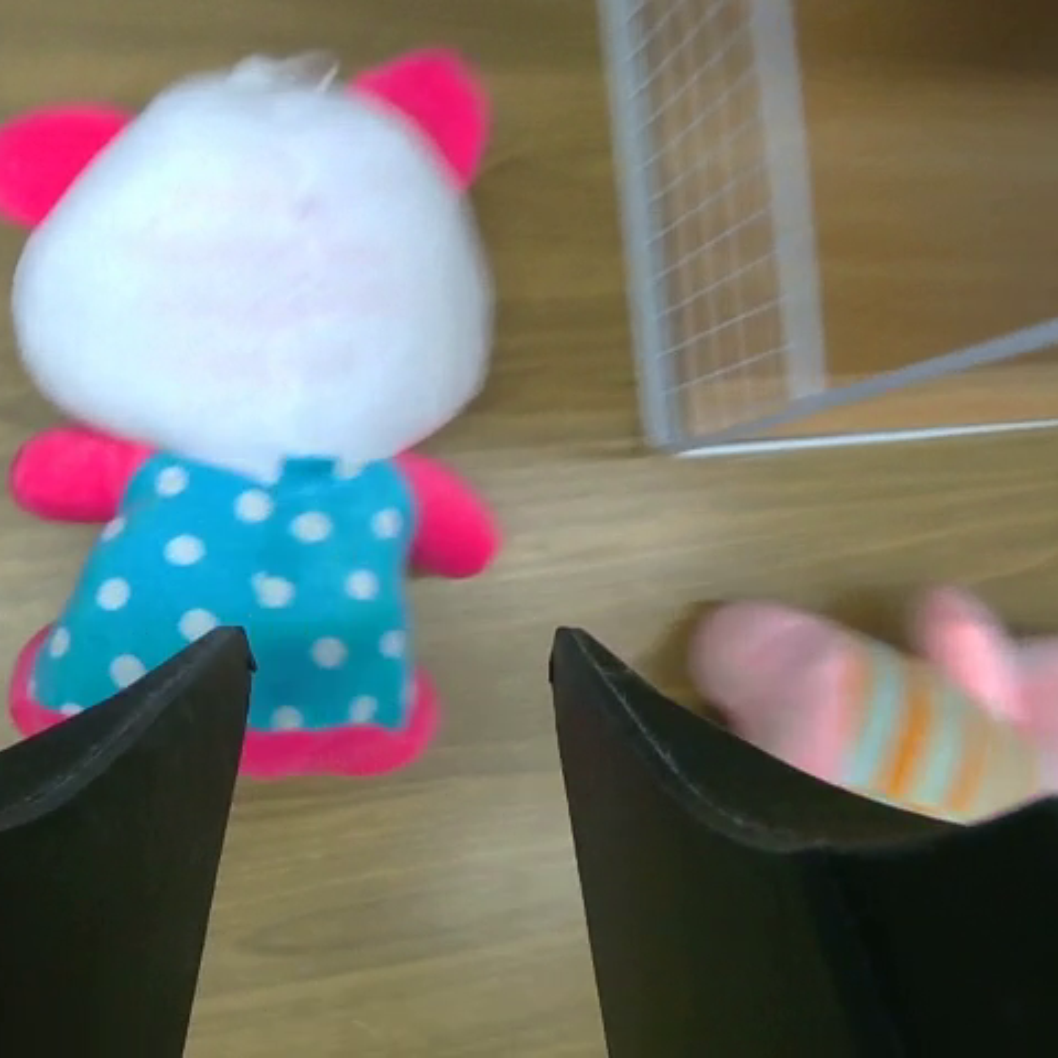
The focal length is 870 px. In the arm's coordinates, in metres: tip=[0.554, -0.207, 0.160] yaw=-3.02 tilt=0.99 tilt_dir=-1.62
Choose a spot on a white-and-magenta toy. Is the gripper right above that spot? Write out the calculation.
White-and-magenta toy: pixel (252, 333)
Spot straight below the gripper: (345, 640)
Error right in the picture ≈ -0.023 m
Error up in the picture ≈ 0.070 m
Picture right, in the arm's axes = (cos(yaw), sin(yaw)) = (cos(-3.02), sin(-3.02)) = (-0.993, -0.121)
Picture up, in the arm's axes = (-sin(yaw), cos(yaw)) = (0.121, -0.993)
Move = error right × picture right + error up × picture up = -0.023 × (-0.993, -0.121) + 0.070 × (0.121, -0.993) = (0.031, -0.067) m
Goal = tip + move = (0.554, -0.207) + (0.031, -0.067) = (0.585, -0.274) m
Distance to move = √(0.031² + (-0.067)²) = 0.074 m
Lined up (within 0.02 m)? 0.074 ≥ 0.02, so no
